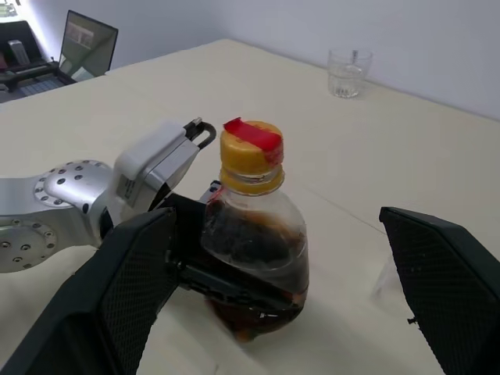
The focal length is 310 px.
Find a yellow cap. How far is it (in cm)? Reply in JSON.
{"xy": [251, 157], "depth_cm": 12.7}
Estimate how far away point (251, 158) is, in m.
0.127
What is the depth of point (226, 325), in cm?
24.3
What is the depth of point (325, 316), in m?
0.284
